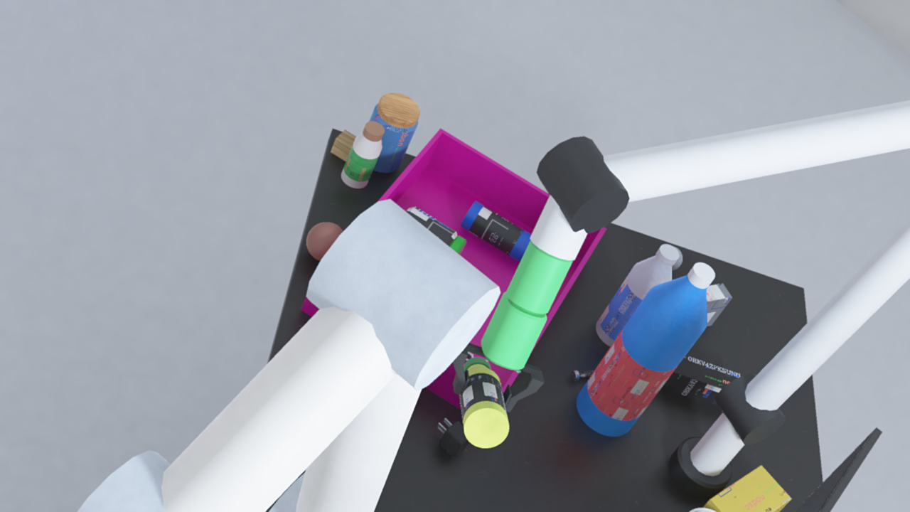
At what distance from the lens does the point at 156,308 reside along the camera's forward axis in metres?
2.866

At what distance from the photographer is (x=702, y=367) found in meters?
2.017

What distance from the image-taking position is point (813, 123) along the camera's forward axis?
54.38 inches

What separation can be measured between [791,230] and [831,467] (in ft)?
2.594

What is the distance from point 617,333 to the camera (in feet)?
6.632

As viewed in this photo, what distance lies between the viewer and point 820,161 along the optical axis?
4.550 feet

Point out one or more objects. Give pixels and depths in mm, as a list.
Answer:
- cube [343, 145]: 2096 mm
- charger [453, 438]: 1788 mm

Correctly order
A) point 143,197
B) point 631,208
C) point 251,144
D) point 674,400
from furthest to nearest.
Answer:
1. point 631,208
2. point 251,144
3. point 143,197
4. point 674,400

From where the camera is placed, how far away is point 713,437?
1.853 m

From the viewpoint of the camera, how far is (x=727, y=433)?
6.005 feet

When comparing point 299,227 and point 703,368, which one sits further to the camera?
point 299,227

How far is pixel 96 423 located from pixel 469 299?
5.931 feet

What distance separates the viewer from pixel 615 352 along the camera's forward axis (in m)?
1.848

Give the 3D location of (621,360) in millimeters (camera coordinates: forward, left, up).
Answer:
(1835, -223, -139)

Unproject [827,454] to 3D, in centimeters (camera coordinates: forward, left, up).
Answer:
(325.2, -88.4, -47.0)

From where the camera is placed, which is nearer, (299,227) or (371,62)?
(299,227)

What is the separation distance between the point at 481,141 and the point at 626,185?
7.463 feet

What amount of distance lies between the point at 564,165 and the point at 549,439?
0.667m
